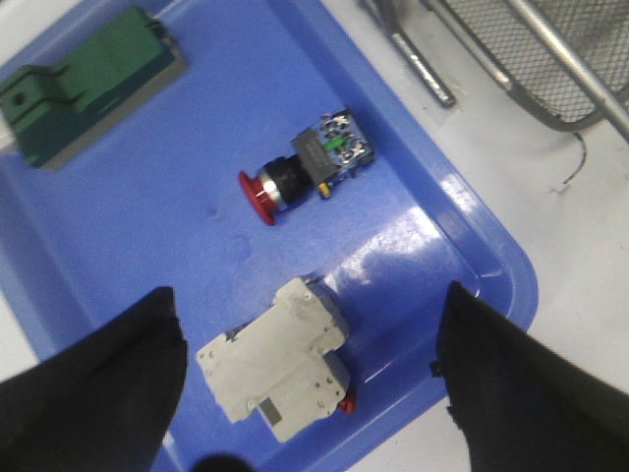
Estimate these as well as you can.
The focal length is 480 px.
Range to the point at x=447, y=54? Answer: approx. 30.1 cm
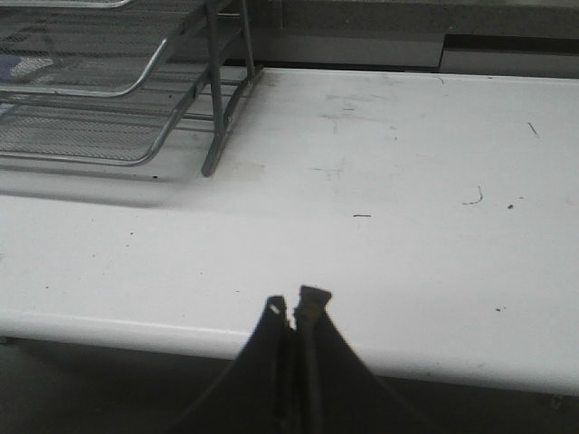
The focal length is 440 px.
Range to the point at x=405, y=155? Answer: approx. 46.1 cm
